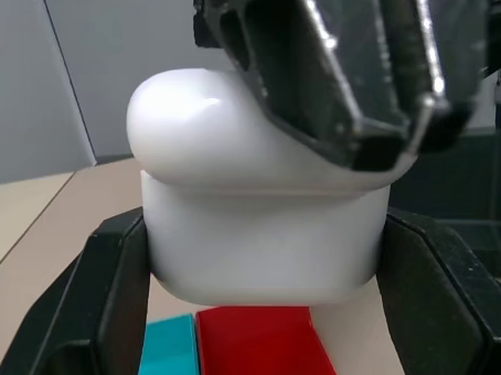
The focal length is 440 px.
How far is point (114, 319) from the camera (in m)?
0.06
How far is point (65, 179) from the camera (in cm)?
67.2
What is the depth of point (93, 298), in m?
0.07
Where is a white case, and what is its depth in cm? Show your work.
Location: (263, 232)
Endpoints: (138, 163), (378, 242)
Size in the image = √((378 - 138)² + (242 - 163)²) = 253 px
Real size ≈ 4.9 cm
Depth = focal length · real size / size in the image = 440 · 4.9 / 253 = 8.5 cm
